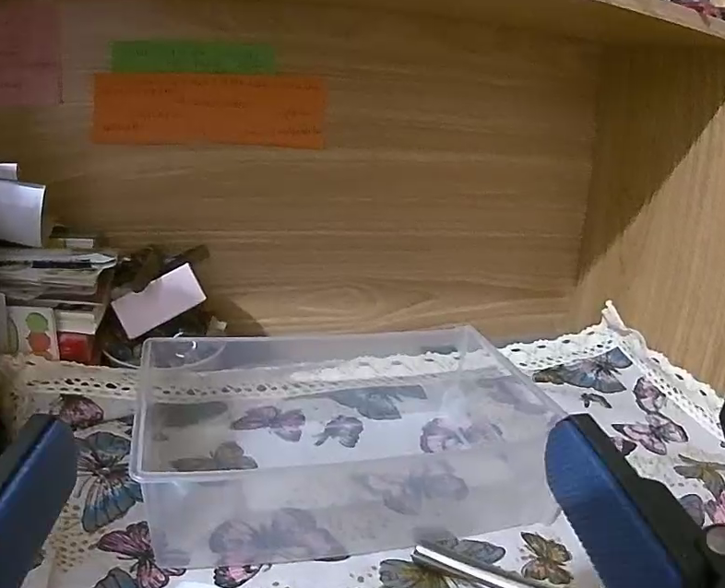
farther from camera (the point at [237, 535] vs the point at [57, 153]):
the point at [57, 153]
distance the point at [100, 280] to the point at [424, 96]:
33.5 centimetres
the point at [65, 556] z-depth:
26.5 centimetres
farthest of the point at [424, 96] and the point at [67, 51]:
the point at [424, 96]
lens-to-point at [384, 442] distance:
41.8 centimetres
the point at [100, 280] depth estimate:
38.6 centimetres
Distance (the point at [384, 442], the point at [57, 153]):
36.1 centimetres
